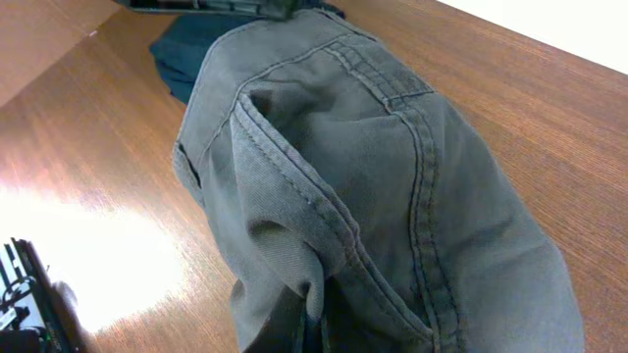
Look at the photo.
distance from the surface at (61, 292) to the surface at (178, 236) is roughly 0.19 meters
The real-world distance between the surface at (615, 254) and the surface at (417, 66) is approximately 0.32 meters.
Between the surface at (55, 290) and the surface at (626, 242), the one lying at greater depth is the surface at (55, 290).
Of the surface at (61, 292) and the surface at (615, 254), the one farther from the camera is the surface at (61, 292).
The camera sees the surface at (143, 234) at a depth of 0.46 meters.
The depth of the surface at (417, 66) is 0.47 meters.
